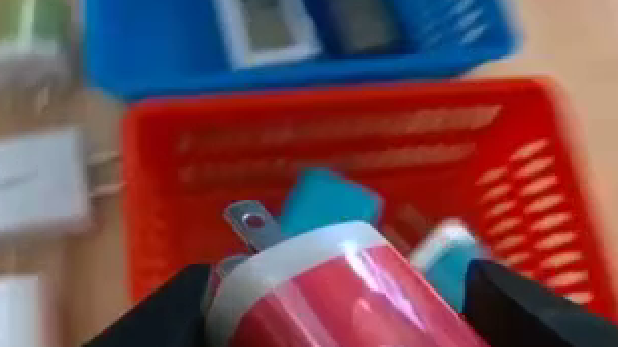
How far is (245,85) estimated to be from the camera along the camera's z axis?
222 mm

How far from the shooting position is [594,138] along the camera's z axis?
302mm

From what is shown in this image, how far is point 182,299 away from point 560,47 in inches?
10.96

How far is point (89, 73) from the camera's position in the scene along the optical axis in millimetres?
213

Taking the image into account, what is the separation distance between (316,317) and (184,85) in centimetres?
14.9

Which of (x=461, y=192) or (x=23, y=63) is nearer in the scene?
(x=23, y=63)

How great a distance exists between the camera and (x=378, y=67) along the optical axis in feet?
0.751

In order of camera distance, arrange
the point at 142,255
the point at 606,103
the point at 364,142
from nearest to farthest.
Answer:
the point at 142,255
the point at 364,142
the point at 606,103

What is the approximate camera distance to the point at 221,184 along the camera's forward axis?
0.844 ft

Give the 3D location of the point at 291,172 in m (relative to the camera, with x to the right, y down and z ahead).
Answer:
(-0.007, 0.000, 0.258)

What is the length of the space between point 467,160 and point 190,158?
11.2 cm

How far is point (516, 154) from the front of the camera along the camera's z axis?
0.250 meters

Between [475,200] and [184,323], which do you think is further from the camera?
[475,200]

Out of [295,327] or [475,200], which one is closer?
[295,327]

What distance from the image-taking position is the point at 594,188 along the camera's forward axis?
291 mm

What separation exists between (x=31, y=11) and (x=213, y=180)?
0.095 metres

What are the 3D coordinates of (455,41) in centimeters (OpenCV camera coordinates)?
(6.0, -5.5, 27.4)

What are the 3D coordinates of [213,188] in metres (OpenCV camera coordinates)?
(-0.038, 0.006, 0.259)

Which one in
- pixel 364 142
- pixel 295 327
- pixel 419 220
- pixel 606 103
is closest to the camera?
pixel 295 327

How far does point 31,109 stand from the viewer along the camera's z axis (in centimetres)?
26.4

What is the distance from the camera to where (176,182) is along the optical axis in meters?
0.249

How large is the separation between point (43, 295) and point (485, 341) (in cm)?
16.9

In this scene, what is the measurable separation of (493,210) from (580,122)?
0.243 feet
